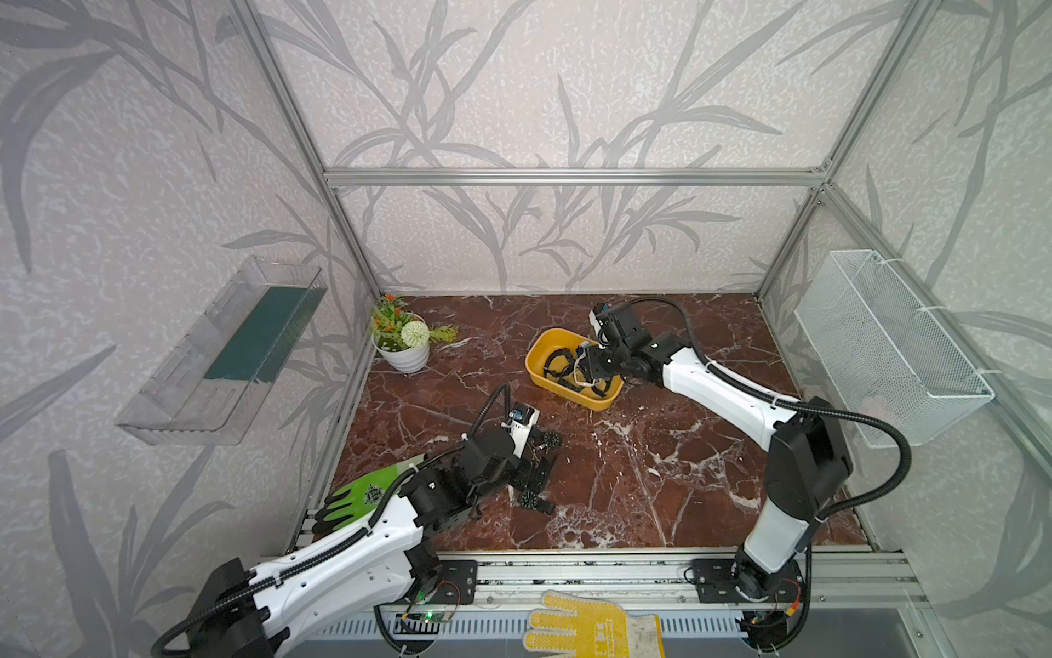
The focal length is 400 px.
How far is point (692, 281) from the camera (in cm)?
125.7
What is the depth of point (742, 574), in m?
0.661
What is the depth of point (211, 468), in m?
0.675
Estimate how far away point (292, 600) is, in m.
0.431
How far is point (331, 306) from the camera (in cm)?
103.5
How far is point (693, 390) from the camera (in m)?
0.578
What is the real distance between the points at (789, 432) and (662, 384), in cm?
19.3
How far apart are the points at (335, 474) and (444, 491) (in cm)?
46.5
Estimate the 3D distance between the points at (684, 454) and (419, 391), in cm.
65.8
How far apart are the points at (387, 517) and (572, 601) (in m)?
0.404
